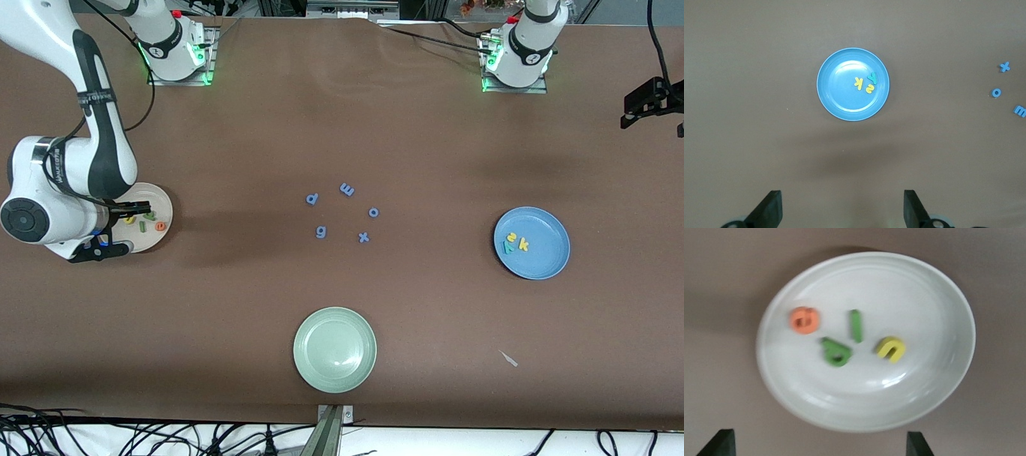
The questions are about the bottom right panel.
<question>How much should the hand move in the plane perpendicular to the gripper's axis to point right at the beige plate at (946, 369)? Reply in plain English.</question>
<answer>For a straight-on approach to the beige plate at (946, 369), shift the end effector 0.116 m right and 0.007 m up.</answer>
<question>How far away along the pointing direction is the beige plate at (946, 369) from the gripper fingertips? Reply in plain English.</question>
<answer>In the gripper's forward direction, the gap from the tips to the beige plate at (946, 369) measures 0.129 m.</answer>
